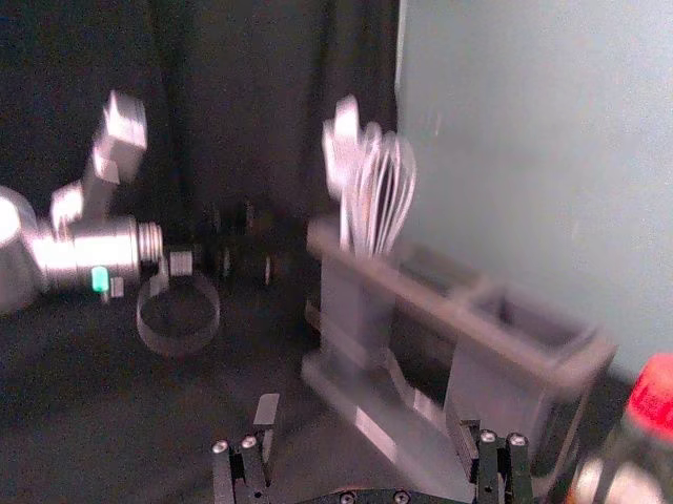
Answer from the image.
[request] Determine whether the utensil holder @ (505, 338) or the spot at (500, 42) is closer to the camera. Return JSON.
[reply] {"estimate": "utensil holder @ (505, 338)"}
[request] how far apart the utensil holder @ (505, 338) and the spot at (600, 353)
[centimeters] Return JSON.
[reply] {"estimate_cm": 5.1}
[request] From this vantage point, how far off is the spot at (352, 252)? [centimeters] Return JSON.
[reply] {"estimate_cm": 34.4}
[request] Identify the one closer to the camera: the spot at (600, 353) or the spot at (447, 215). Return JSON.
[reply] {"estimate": "spot at (600, 353)"}
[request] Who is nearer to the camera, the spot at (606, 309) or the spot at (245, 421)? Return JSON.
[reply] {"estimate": "spot at (245, 421)"}
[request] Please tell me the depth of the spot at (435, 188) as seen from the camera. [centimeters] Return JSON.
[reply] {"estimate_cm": 92.6}
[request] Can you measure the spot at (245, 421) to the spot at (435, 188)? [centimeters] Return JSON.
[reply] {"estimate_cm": 69.4}
